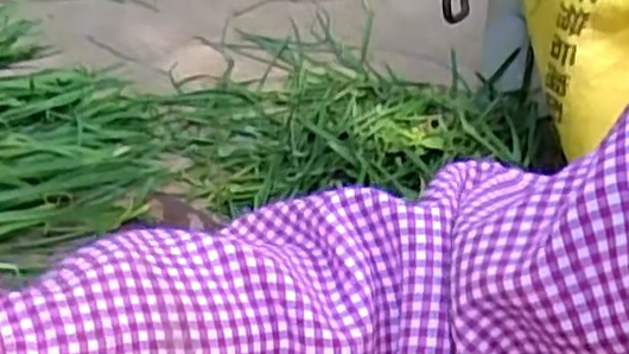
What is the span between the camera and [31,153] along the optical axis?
2.217 ft

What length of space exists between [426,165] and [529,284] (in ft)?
2.101

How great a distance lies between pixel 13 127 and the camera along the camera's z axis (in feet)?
2.244

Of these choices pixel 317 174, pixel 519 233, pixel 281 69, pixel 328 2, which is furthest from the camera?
pixel 328 2

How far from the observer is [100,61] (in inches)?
45.89

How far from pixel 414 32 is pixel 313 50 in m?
0.160

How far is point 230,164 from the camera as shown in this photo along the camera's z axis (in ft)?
3.441

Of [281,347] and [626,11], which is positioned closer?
[281,347]

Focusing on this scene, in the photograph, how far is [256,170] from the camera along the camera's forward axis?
102.5 centimetres

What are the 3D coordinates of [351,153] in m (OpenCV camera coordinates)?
(0.041, -0.026, 0.942)

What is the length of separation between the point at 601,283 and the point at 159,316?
14.1cm

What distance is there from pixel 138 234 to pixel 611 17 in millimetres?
548

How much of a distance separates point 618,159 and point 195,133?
2.850 feet

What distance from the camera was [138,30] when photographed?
125.8 cm

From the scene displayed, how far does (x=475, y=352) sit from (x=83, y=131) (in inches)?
19.92

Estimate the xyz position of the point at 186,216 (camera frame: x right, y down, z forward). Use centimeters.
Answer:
(-11.0, 3.4, 69.8)

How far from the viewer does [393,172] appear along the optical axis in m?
0.917

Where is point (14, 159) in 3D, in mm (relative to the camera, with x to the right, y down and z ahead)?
(-251, -15, 666)

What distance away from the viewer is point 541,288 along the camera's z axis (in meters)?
0.272

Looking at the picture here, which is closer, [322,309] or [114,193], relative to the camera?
[322,309]

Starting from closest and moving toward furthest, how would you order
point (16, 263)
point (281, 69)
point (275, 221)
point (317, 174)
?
point (275, 221) → point (16, 263) → point (317, 174) → point (281, 69)

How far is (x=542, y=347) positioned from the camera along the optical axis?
0.294 m
